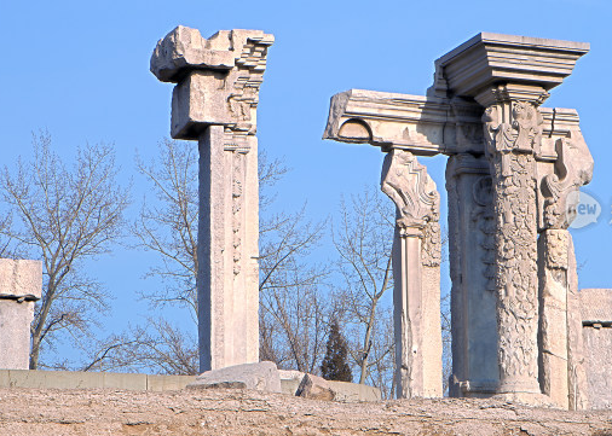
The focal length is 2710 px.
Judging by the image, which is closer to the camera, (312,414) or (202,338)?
(312,414)

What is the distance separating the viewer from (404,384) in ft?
110

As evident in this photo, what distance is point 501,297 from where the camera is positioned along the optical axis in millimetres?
32538

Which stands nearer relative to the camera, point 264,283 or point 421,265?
point 421,265

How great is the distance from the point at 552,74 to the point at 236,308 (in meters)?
4.89

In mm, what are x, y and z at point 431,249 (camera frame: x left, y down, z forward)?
(-1645, 413, 35569)

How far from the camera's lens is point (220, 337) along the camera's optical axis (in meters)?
32.0

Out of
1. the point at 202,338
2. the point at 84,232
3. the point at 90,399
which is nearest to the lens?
the point at 90,399

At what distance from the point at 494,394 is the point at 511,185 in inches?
101

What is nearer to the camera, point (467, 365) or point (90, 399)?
point (90, 399)

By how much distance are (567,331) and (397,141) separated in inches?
157

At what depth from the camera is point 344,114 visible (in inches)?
1349

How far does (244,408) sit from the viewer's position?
21855 mm

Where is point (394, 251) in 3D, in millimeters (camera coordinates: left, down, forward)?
(-1168, 445, 35577)

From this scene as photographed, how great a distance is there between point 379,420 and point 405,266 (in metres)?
12.5

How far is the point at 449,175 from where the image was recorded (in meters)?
36.2

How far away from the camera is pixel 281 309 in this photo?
64.8 meters

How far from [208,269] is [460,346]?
4061mm

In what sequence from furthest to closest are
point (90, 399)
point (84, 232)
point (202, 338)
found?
1. point (84, 232)
2. point (202, 338)
3. point (90, 399)

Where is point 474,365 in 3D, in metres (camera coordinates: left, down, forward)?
(-2.16, 1.89, 34.59)

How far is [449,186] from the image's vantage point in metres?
36.4

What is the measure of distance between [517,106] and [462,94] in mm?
1883

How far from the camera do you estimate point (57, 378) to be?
32688 mm
